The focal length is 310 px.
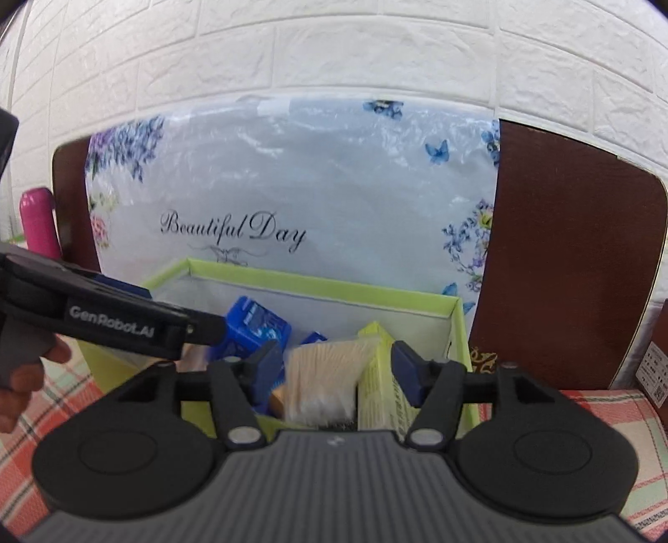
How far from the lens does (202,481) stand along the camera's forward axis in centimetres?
4.1

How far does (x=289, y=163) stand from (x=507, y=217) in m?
0.184

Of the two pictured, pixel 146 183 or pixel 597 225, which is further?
pixel 146 183

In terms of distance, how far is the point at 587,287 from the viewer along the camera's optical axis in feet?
0.705

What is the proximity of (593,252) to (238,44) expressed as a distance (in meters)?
0.389

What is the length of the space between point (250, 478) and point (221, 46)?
0.347 meters

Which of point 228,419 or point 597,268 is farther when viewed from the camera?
point 597,268

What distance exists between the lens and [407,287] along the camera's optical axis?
259mm

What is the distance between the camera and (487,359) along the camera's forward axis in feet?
0.871

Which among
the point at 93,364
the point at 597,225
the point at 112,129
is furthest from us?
the point at 112,129

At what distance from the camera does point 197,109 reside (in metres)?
0.252

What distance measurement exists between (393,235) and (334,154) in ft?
0.264

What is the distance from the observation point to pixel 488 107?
21.1 centimetres

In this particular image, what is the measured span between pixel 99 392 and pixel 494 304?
380mm

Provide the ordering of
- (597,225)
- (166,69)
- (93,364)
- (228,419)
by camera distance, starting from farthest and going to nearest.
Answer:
1. (166,69)
2. (597,225)
3. (93,364)
4. (228,419)

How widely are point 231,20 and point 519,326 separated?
414 mm

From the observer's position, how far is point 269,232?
0.893 ft

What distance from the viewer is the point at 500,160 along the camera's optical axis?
0.206 m

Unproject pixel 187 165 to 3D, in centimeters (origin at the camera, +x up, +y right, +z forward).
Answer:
(10.5, -14.6, 26.9)

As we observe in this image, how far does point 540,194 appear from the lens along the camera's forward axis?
205 millimetres

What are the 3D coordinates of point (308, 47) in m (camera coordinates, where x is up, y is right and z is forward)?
(0.202, -0.025, 0.227)

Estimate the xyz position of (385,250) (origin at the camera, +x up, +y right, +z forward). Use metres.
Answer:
(0.017, 0.041, 0.253)

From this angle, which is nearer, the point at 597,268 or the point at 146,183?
the point at 597,268
